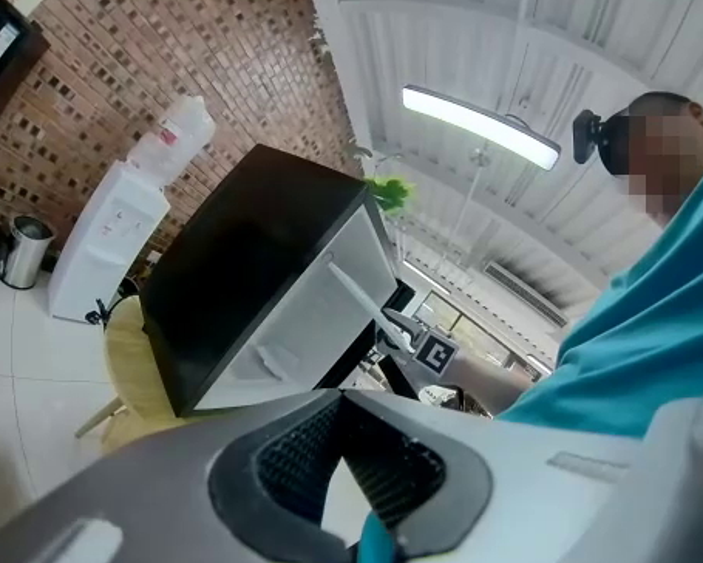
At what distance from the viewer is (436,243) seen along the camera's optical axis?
421.6cm

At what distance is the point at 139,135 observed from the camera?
96.6cm

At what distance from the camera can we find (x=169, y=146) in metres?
0.926

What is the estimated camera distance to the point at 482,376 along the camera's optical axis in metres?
0.373

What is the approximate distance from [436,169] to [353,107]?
129.4 centimetres

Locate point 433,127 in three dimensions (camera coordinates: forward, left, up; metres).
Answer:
(2.255, -0.927, 1.703)

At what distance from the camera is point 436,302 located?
4.883 meters

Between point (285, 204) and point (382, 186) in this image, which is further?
point (382, 186)

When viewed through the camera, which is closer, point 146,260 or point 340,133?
point 146,260

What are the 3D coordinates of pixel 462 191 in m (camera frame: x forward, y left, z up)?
(2.648, -1.383, 1.113)

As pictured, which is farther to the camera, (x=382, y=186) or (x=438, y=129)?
(x=438, y=129)

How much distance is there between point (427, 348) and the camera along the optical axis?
346 mm

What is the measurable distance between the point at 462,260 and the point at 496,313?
5.269ft

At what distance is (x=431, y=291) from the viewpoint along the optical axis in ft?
16.012

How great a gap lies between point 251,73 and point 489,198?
2769 mm

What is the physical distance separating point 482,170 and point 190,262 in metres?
2.913

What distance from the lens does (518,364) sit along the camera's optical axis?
4.403m

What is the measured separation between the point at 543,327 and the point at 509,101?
12.359ft

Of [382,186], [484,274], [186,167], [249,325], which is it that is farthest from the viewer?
[484,274]

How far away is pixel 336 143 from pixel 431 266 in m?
3.410

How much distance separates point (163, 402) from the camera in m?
0.323

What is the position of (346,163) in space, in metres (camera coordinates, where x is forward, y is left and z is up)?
(2.798, 0.048, 1.519)

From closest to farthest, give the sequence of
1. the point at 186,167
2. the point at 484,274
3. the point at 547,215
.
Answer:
the point at 186,167 → the point at 547,215 → the point at 484,274
